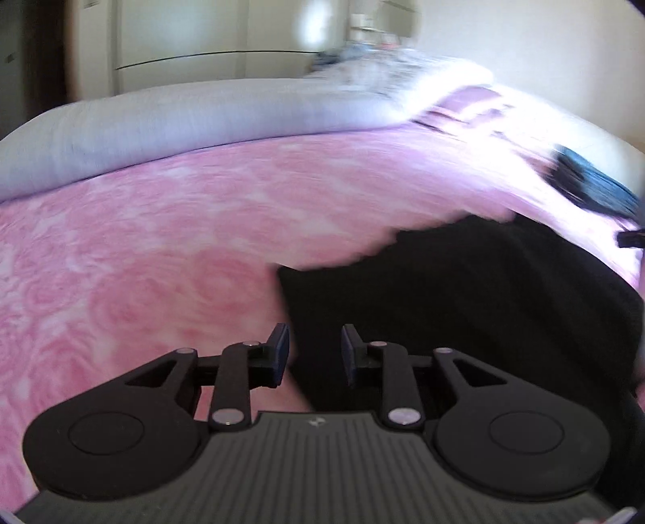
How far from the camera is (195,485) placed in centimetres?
3.6

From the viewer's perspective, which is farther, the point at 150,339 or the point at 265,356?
the point at 150,339

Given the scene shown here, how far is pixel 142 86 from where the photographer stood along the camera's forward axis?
1.240m

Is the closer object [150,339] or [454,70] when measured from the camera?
[150,339]

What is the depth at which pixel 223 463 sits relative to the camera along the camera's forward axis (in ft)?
0.136

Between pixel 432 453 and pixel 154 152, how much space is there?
0.604 metres

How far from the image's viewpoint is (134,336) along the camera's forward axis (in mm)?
200

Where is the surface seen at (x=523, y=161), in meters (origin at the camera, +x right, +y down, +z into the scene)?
(0.594, -0.282, 0.682)

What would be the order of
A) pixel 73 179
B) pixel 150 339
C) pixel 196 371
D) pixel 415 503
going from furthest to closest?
pixel 73 179 > pixel 150 339 > pixel 196 371 > pixel 415 503

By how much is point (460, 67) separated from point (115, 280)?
1.212 m

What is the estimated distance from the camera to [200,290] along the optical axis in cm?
24.7

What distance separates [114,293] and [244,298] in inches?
5.03

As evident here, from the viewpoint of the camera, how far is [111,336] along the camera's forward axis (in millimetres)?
196

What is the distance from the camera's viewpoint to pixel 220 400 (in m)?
0.063

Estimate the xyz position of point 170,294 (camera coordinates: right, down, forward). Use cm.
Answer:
(-12.8, 3.0, 23.9)

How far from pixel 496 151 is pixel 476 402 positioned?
87.5cm

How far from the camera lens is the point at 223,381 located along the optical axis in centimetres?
7.1
